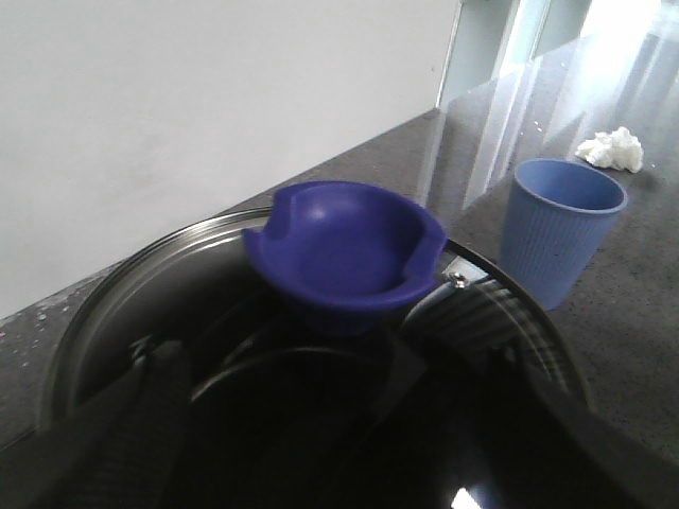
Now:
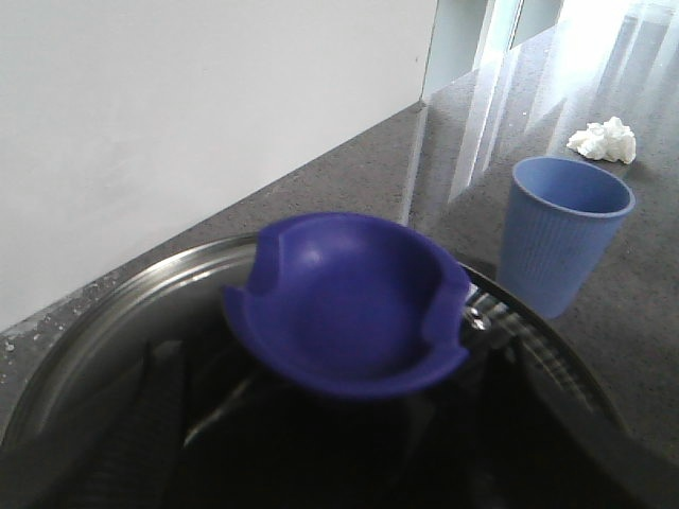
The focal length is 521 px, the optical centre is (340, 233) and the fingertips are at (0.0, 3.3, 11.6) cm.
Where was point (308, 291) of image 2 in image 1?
[313, 238]
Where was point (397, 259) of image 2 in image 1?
[387, 218]
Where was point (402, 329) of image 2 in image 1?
[387, 270]
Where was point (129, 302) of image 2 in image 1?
[161, 258]
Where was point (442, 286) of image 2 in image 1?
[423, 239]
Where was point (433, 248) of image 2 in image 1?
[416, 212]
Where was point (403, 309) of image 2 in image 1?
[389, 255]
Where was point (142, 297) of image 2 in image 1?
[173, 254]
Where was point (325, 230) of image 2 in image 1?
[330, 194]
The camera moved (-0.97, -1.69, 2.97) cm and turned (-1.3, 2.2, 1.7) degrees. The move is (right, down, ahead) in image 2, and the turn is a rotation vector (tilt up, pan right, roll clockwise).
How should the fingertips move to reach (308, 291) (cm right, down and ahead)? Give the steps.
Match in image 1: (313, 238)
Lens distortion: small
With the camera's turn undone = (313, 238) rotated by (1.3, -2.2, -1.7) degrees = (293, 227)
Parallax in y = 227 − 291 = -64 px
Pixels from centre = 227 − 233 = -6 px
Depth = (focal length × move down − pixels from centre × move ahead) / parallax = (521 × (-1.69) − (-6) × 2.97) / (-64) = (-880.49 − (-17.82)) / (-64) = -862.67 / (-64) = 13.5 cm
Right of the camera = (x − centre x) × depth / focal length = (308 − 340) × 13.5 / 521 = -0.8 cm
Down from the camera = (y − centre y) × depth / focal length = (291 − 233) × 13.5 / 521 = 1.5 cm
From the fingertips = (right, down, depth) − fingertips = (-0.8, 1.5, 13.5) − (0.0, 3.3, 11.6) = (-0.8, -1.8, 1.9) cm
If I closed now, would that point be between the fingertips? no
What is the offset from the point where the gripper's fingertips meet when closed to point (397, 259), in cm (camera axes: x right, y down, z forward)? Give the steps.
Match in image 1: (387, 218)
Lens distortion: small
With the camera's turn undone = (387, 218) rotated by (1.3, -2.2, -1.7) degrees = (366, 205)
Parallax in y = 205 − 259 = -54 px
Pixels from centre = 205 − 233 = -28 px
Depth = (focal length × move down − pixels from centre × move ahead) / parallax = (521 × (-1.69) − (-28) × 2.97) / (-54) = (-880.49 − (-83.16)) / (-54) = -797.33 / (-54) = 14.8 cm
Right of the camera = (x − centre x) × depth / focal length = (397 − 340) × 14.8 / 521 = 1.6 cm
Down from the camera = (y − centre y) × depth / focal length = (259 − 233) × 14.8 / 521 = 0.7 cm
From the fingertips = (right, down, depth) − fingertips = (1.6, 0.7, 14.8) − (0.0, 3.3, 11.6) = (1.6, -2.6, 3.2) cm
If I closed now, would that point be between the fingertips? no
